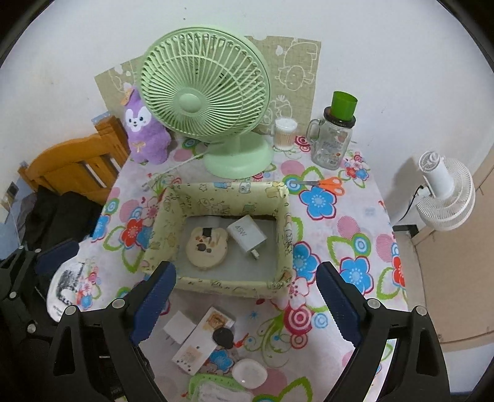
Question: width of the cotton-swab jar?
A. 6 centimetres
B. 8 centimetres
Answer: A.

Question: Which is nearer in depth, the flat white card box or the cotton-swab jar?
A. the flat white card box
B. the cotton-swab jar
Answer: A.

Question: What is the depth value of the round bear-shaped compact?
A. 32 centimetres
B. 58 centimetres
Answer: A.

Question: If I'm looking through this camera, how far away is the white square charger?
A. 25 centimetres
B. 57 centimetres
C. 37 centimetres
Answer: A.

